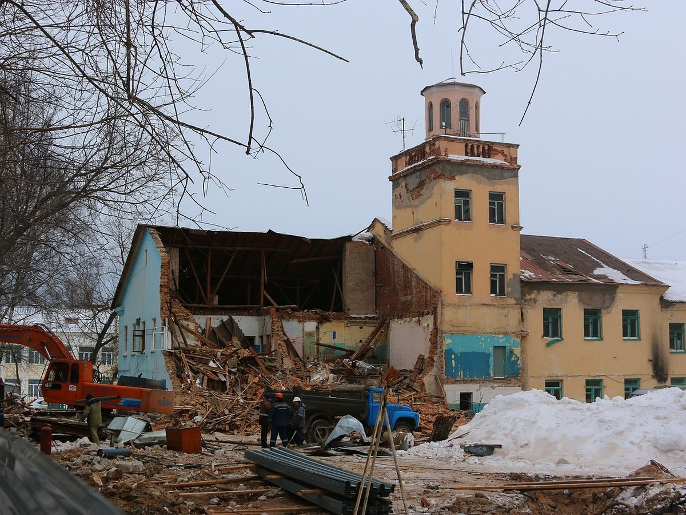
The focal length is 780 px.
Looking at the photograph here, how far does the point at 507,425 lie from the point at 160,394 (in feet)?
34.5

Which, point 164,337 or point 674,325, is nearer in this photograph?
point 164,337

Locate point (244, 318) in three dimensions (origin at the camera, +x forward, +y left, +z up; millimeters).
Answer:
(37719, 4758, -2954)

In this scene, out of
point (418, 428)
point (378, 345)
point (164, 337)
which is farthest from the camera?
point (378, 345)

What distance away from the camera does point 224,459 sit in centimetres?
1875

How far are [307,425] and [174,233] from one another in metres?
15.7

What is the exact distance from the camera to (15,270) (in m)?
24.1

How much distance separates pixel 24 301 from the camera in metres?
29.7

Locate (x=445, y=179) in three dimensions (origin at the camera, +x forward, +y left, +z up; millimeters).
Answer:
(34844, -4574, 3498)

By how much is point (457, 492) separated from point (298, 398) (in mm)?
9724

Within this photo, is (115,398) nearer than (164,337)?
Yes

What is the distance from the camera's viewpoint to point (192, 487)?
45.4 feet

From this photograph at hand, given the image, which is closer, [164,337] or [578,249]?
[164,337]

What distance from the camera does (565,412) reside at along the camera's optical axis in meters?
22.7

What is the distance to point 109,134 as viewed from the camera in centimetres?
934

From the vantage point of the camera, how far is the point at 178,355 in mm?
32375

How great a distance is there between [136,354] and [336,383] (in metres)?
11.1

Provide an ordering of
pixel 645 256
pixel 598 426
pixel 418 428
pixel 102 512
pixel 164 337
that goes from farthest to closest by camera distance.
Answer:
pixel 645 256, pixel 164 337, pixel 418 428, pixel 598 426, pixel 102 512

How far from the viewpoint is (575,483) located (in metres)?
14.4

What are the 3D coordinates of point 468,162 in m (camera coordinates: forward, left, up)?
(35.09, -5.67, 4.30)

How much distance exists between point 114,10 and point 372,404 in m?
18.6

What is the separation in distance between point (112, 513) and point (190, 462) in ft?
51.5

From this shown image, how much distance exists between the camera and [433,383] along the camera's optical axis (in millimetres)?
34094
